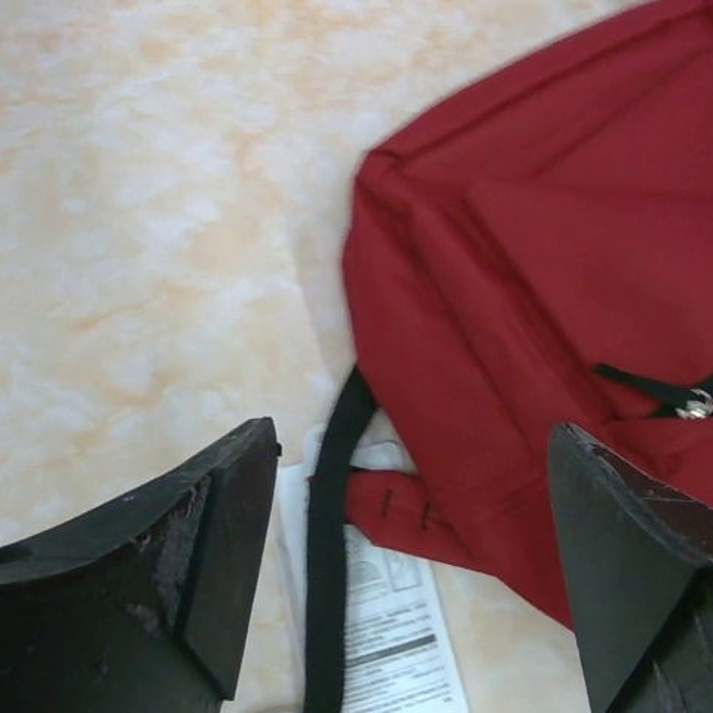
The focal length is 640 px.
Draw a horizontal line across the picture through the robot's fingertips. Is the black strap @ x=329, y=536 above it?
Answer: No.
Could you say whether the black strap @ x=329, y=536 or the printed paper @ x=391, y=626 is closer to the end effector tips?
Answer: The black strap.
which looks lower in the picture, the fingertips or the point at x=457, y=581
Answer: The point at x=457, y=581.
